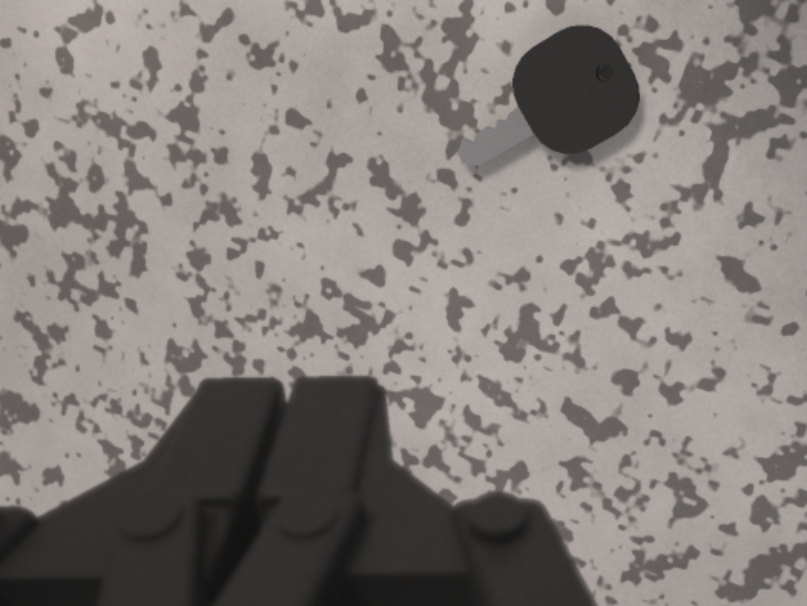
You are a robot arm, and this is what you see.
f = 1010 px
Is the key beyond where the jaws end up after a 4 in advance along their pointing direction? Write 1 for yes and 0 for no. -> 1
distance gripper fingertips→point (405, 425)? Measure in inches. Answer in a sentence. -> The separation between the fingertips and point (405, 425) measures 6.3 in.
If we only count the gripper's forward direction, how far is point (296, 178) from the fingertips? Measure in inches. Answer in a sentence. -> Depth-wise, along the approach, point (296, 178) lies in front of the fingers by 5.9 in.
can u tell if the key is left or right of gripper
Answer in a sentence. -> Compared with the jaws, the key is off to the right.
